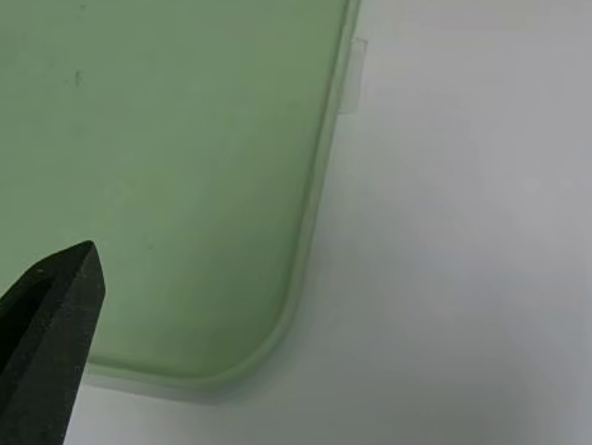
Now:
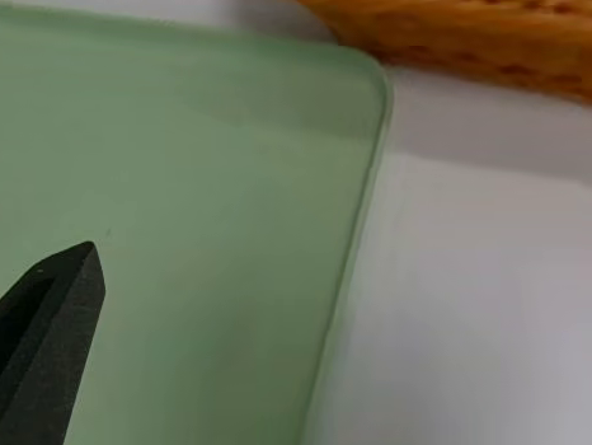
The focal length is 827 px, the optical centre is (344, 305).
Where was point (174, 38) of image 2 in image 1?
out of view
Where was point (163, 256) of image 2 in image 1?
[151, 1]
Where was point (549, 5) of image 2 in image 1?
out of view
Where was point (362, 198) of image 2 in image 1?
out of view
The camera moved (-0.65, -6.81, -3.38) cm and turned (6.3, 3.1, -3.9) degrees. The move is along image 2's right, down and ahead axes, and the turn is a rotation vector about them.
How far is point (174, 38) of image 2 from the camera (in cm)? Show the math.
Same point in image 1: out of view, so can't triangulate
Estimated depth ≈ 41.4 cm
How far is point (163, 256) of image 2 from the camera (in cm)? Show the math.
Same point in image 1: (151, 1)
Lens distortion: small
Without the rotation = (151, 1) rotated by (-6.3, -3.1, 3.9) degrees = (128, 84)
Shift in y = 84 − 256 = -172 px
Pixels from centre = 84 − 305 = -221 px
Depth = (focal length × move down − pixels from centre × move ahead) ÷ shift = (827 × (-6.81) − (-221) × (-3.38)) ÷ (-172) = (-5631.87 − 746.98) ÷ (-172) = -6378.85 ÷ (-172) = 37.1 cm
